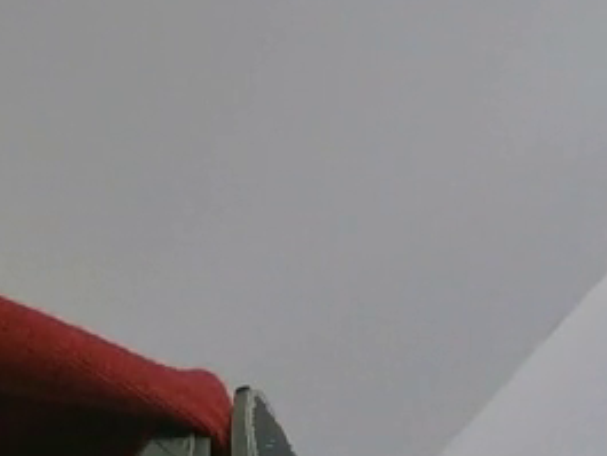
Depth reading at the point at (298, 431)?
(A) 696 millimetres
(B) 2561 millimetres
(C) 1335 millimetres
A
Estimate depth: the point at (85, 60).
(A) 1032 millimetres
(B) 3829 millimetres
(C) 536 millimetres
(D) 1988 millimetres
C
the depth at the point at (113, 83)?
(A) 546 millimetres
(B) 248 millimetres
A
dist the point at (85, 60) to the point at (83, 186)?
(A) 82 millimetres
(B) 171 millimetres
A
